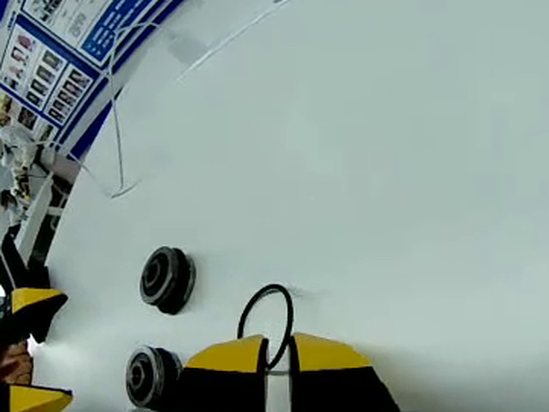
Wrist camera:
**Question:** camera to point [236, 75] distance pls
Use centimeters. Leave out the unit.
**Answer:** 32.0

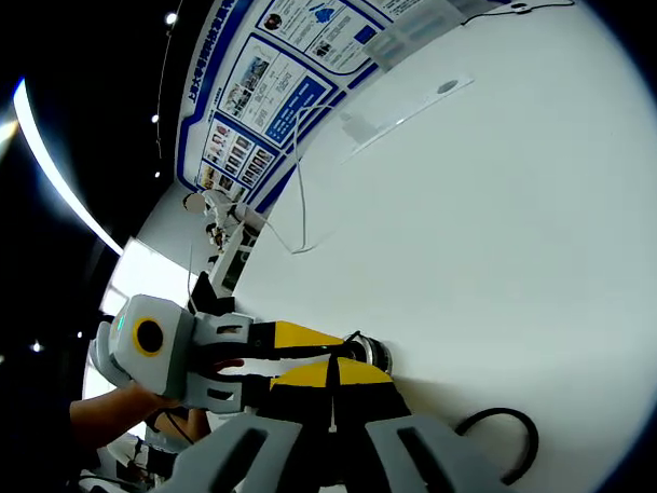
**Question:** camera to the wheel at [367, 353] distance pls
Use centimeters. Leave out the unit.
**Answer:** 12.3

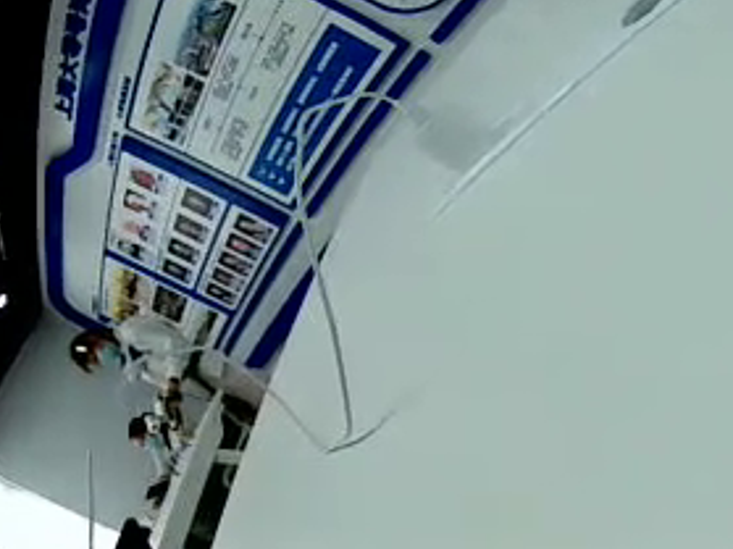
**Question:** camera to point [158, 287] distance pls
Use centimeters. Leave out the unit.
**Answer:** 370.4

